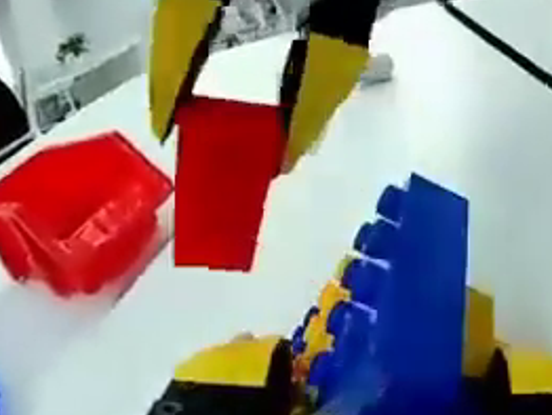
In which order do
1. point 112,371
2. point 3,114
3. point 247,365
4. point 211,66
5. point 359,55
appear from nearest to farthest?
point 247,365, point 359,55, point 112,371, point 211,66, point 3,114

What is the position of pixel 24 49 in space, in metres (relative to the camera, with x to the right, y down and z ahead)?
(-3.340, -1.808, 4.791)

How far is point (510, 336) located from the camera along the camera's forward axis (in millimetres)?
155

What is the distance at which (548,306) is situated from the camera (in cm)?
15.8

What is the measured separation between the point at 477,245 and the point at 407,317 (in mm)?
128

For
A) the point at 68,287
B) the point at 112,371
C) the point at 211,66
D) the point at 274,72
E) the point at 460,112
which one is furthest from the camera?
the point at 211,66

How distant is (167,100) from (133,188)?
0.650 ft

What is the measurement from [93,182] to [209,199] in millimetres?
253

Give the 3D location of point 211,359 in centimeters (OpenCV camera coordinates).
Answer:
(-1.7, 3.8, 10.6)

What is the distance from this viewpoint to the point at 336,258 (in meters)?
0.24

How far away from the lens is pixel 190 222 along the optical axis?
0.16 meters

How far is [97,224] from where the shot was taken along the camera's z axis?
11.39 inches

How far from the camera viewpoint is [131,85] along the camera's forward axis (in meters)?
1.12

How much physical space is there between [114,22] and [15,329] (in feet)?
19.11

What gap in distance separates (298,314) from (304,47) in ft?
0.42

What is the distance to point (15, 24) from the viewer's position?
4.67m

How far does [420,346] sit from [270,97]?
49.2cm

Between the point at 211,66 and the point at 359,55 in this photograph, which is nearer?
the point at 359,55

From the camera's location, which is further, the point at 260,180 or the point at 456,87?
the point at 456,87

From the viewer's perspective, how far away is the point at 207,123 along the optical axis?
0.14 metres

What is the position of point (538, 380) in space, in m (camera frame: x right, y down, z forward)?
(0.057, 0.043, 0.085)

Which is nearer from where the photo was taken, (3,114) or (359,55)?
(359,55)

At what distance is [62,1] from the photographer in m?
5.09
